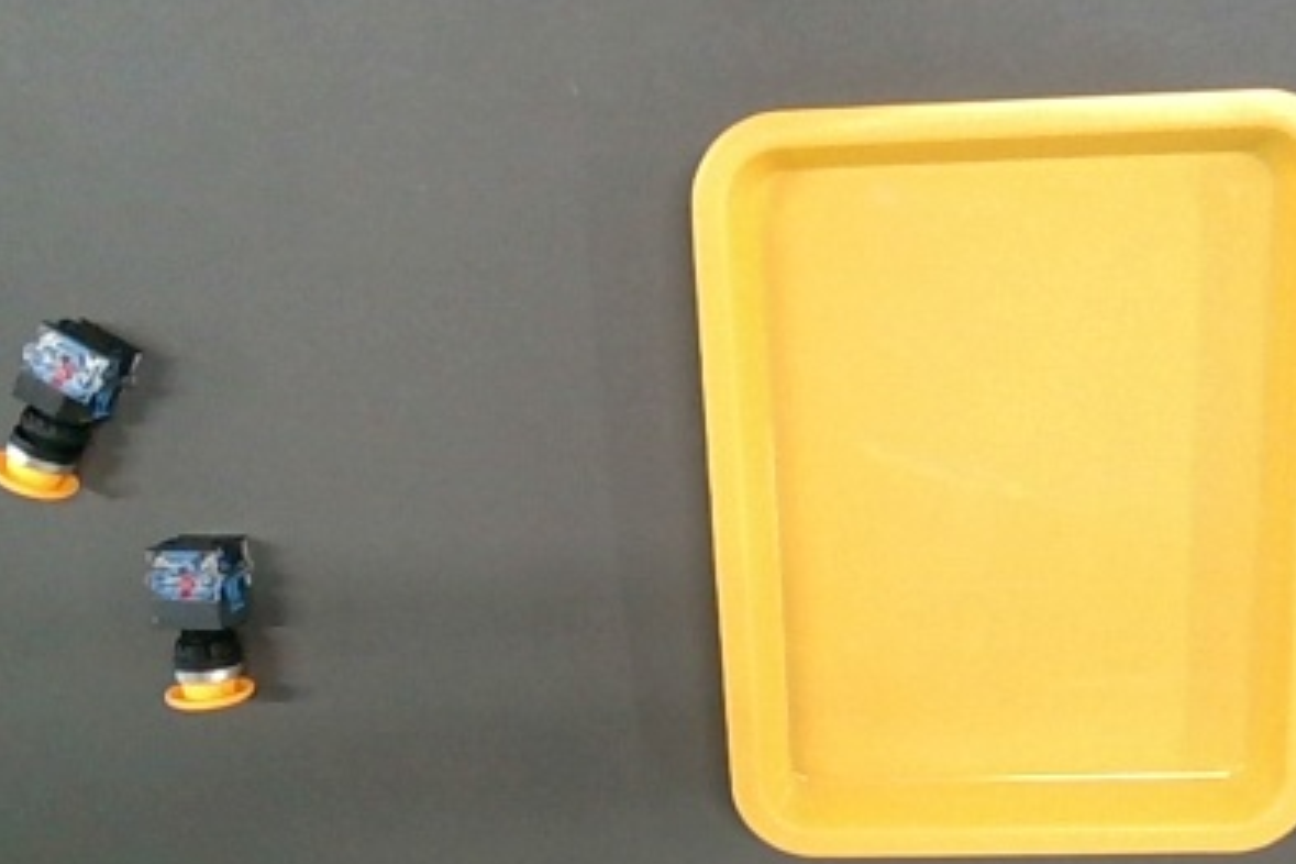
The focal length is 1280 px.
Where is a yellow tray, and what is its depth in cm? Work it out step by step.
Position in the image: (1027, 466)
Edges: (1020, 99), (1039, 854)
Size in pixels = √((1039 − 1020)² + (854 − 99)²) = 755 px
Physical size ≈ 33.4 cm
Distance from the camera = focal length × physical size / size in pixels = 1280 × 33.4 / 755 = 56.6 cm
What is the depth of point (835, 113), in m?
0.51
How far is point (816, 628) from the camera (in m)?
0.59
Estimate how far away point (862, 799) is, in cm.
60.6
